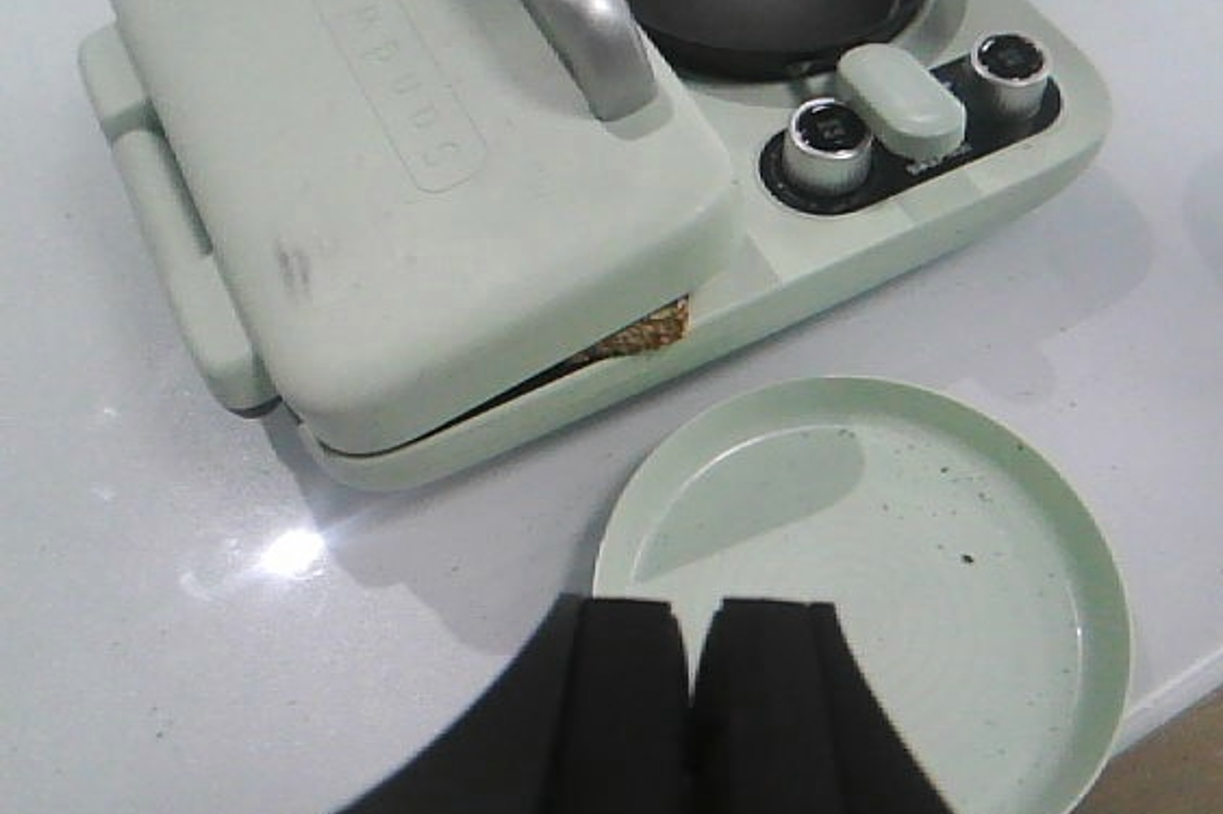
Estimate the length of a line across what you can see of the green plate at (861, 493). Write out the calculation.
Real span ≈ 18.0 cm
Edge pixels: (679, 430), (1117, 721)
Apparent span = √((1117 − 679)² + (721 − 430)²) = 526 px
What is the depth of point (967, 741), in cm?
35.9
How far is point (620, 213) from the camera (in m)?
0.339
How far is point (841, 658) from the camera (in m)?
0.103
